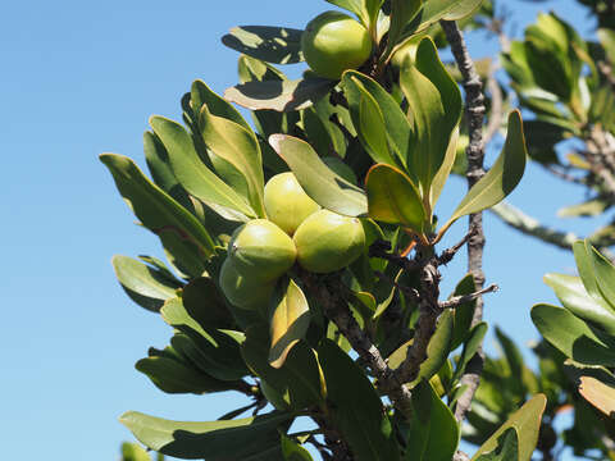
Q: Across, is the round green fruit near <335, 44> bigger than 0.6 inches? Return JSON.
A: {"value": true}
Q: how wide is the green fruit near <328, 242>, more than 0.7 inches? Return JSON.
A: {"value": true}
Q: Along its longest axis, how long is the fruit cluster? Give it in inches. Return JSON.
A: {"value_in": 3}
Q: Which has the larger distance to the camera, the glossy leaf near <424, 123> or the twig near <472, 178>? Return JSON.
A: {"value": "twig"}
